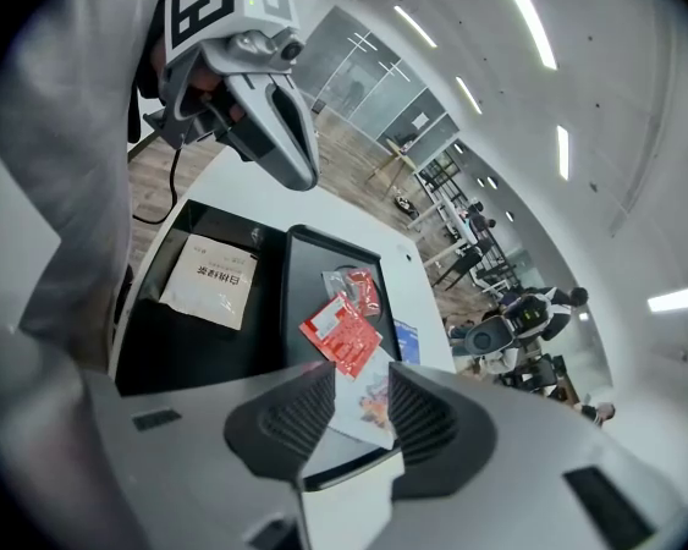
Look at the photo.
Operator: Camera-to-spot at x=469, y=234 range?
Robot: roughly 6.8 feet
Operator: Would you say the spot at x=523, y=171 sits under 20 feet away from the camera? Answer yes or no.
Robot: yes
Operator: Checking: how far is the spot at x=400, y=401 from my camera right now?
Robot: roughly 0.3 feet
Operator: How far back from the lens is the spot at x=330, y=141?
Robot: roughly 9.0 feet
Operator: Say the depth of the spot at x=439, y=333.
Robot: roughly 1.4 feet
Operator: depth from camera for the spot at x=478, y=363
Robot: roughly 6.7 feet
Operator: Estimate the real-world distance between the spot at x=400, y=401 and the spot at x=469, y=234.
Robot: roughly 8.6 feet
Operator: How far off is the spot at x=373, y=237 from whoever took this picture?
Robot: roughly 1.5 feet
